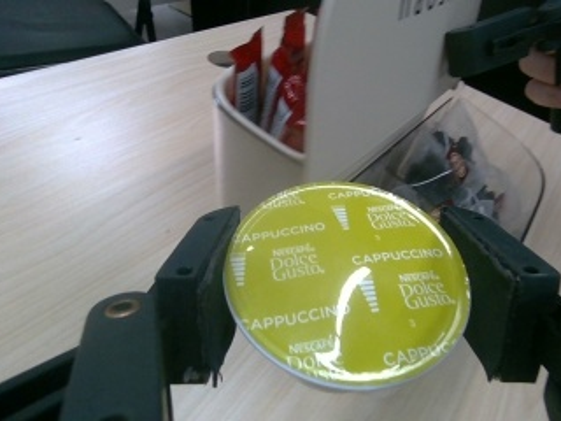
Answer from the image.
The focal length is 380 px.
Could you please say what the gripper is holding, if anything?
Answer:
The gripper is holding a Nescafé Dolce Gusto cappuccino capsule between its jaws.
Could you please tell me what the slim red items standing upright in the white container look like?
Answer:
They look like slim red packets or wrapped sticks.
Depth order question: does the round coffee capsule at pixel (x=347, y=283) come after pixel (x=249, y=393) going away from the camera? Write 1 for yes and 0 for no.
Answer:
0
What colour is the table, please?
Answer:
The table is a light beige wood colour.
